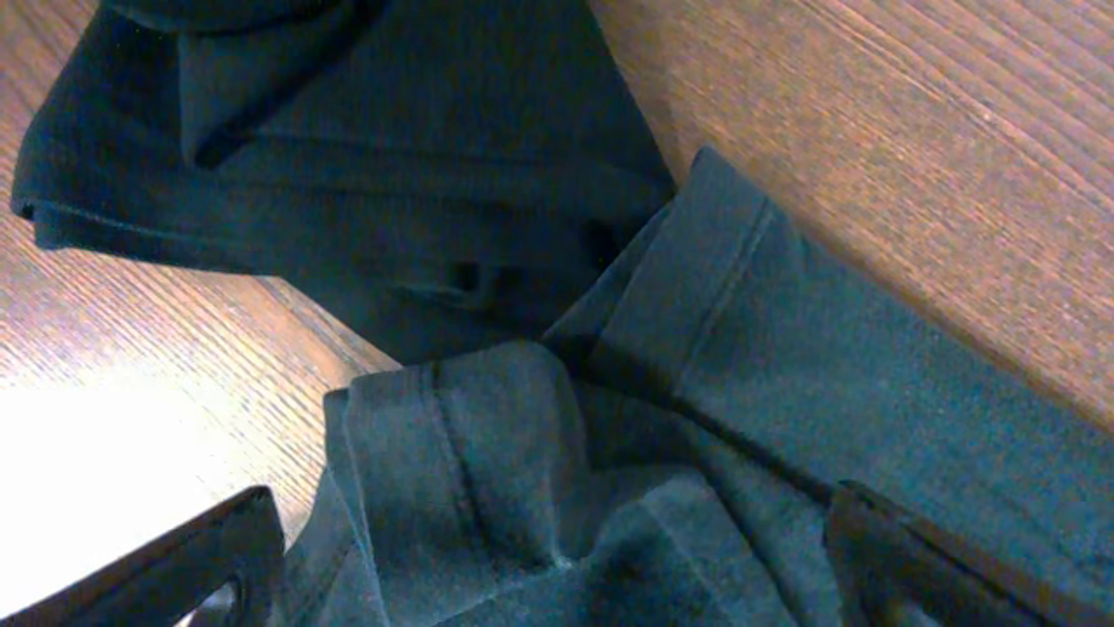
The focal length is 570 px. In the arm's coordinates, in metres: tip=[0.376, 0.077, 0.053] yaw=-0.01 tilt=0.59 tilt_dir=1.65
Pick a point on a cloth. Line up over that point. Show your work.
Cloth: pixel (578, 479)
Where the gripper would land: (560, 489)
Offset right in the image ≈ 0.004 m
Offset up in the image ≈ 0.001 m
Image right, in the arm's axes = (cos(yaw), sin(yaw)) = (cos(-0.01), sin(-0.01)) = (1.000, -0.010)
Image up, in the arm's axes = (-sin(yaw), cos(yaw)) = (0.010, 1.000)
Move = offset right · image right + offset up · image up = 0.004 · (1.000, -0.010) + 0.001 · (0.010, 1.000) = (0.004, 0.001) m
Goal = tip + move = (0.376, 0.077) + (0.004, 0.001) = (0.380, 0.078) m
Distance to move = √(0.004² + 0.001²) = 0.004 m
Lined up to begin with (within 0.02 m)? 0.004 < 0.02, so yes
